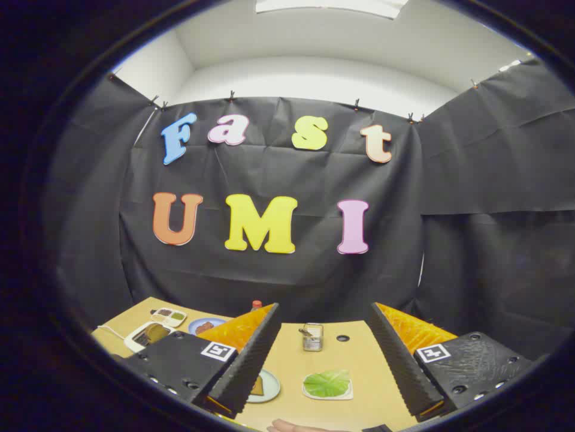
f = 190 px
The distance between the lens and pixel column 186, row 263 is 91.0 cm.
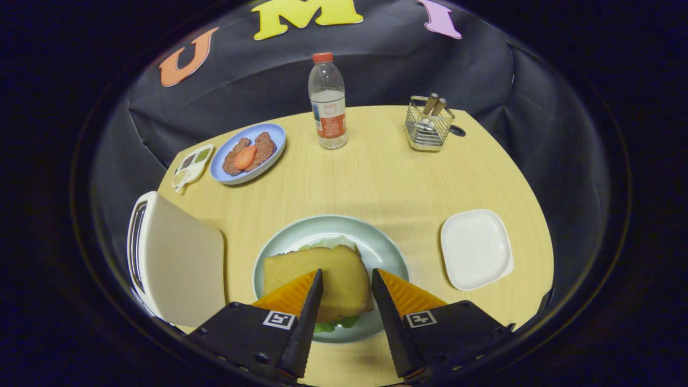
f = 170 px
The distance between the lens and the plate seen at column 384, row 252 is 21.9 cm.
